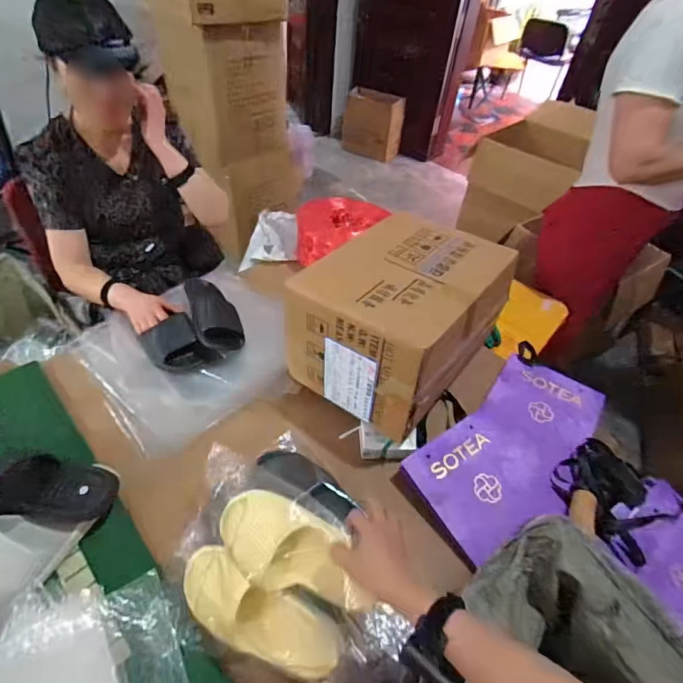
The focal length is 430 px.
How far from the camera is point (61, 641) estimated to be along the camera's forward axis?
0.540 metres

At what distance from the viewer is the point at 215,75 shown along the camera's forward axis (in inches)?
59.92

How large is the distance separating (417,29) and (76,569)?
2.694 meters

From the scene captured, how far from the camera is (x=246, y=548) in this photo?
0.558m

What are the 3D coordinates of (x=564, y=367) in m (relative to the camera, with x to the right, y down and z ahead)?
(0.850, 0.100, 1.641)

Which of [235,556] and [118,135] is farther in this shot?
[118,135]

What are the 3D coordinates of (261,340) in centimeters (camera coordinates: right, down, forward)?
(-21.3, 0.0, 113.2)

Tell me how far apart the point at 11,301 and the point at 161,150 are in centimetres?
56.0

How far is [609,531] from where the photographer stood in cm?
66.8

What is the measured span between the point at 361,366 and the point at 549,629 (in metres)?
0.459

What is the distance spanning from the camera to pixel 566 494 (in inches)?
28.79

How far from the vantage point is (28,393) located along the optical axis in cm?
82.2

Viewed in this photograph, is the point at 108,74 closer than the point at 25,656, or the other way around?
the point at 25,656

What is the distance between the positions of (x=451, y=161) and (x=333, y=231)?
1.881m

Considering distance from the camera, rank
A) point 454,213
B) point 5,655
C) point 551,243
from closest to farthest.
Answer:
point 5,655, point 551,243, point 454,213

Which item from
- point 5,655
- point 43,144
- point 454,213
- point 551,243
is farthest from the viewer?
point 454,213

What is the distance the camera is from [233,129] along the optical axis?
5.357 feet

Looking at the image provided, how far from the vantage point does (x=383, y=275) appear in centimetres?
73.0

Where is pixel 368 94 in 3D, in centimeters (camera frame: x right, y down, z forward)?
(15.5, -144.5, 253.8)

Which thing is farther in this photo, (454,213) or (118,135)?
(454,213)

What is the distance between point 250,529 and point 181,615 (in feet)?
0.559

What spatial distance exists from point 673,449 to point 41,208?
5.938 feet

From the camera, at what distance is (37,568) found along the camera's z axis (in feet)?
1.974
